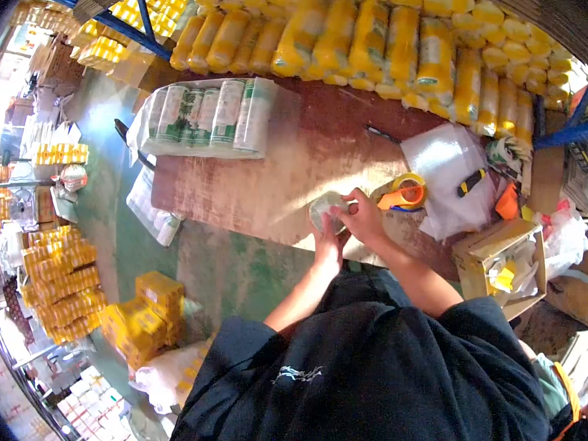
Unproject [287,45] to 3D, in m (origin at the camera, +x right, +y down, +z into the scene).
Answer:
(-0.027, -0.471, 0.520)

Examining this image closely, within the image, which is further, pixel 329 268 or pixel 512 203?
pixel 512 203

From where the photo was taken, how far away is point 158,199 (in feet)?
3.121

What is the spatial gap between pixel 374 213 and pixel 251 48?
0.711m

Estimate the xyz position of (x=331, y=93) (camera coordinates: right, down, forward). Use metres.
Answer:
(0.127, -0.449, 0.753)

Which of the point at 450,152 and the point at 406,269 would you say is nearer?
the point at 406,269

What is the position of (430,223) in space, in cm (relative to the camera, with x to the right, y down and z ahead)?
(45.0, 1.1, 70.1)

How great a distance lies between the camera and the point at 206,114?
76.7 cm

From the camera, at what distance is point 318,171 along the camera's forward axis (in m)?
0.799

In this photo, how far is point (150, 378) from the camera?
1.204 m

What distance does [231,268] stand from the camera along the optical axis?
6.104ft

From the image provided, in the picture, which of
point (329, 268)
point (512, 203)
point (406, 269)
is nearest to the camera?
point (406, 269)

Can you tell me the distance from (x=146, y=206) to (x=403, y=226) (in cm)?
157.9

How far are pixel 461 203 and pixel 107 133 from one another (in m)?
3.053

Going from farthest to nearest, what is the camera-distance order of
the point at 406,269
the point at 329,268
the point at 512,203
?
the point at 512,203
the point at 329,268
the point at 406,269

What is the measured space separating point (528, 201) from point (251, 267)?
1783 millimetres

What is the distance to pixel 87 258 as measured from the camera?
6.684 ft

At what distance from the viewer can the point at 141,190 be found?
1.467 metres

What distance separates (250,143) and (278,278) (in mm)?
1160

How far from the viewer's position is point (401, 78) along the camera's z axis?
0.531 meters

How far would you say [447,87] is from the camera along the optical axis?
48.3cm

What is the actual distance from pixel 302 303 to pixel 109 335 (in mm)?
1934

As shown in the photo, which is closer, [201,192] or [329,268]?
[329,268]
